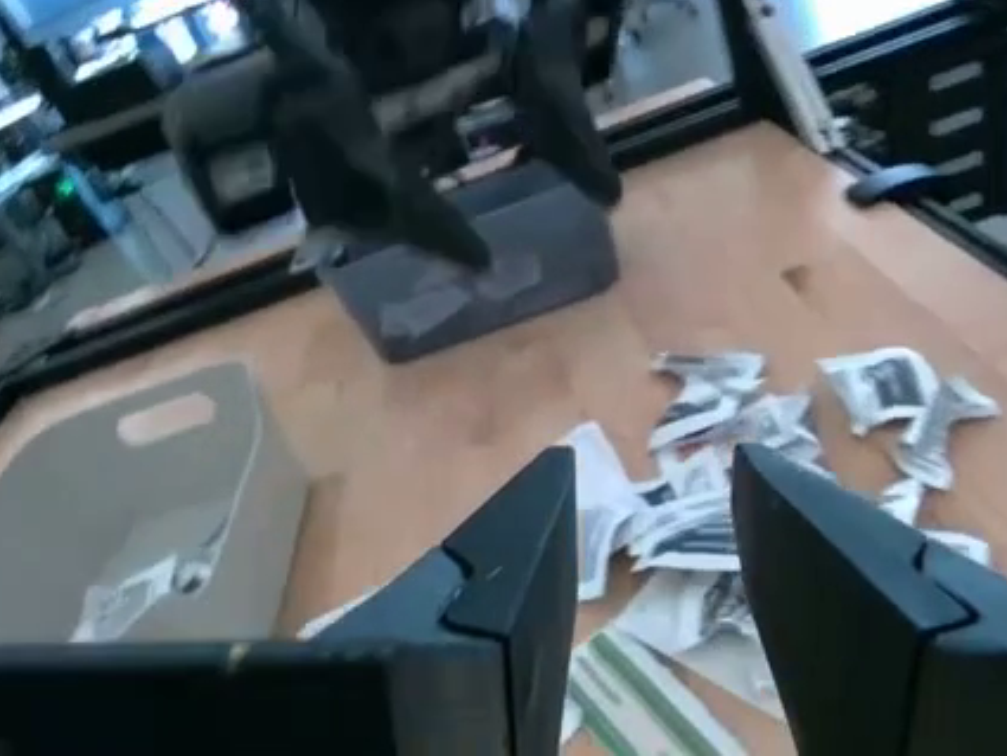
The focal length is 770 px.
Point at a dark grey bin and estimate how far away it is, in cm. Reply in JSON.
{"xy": [420, 304], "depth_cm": 50.0}
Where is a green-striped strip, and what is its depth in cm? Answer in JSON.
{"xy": [662, 712], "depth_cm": 25.5}
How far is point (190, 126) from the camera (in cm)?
25.3
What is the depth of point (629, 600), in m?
0.299
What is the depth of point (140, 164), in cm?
106.0
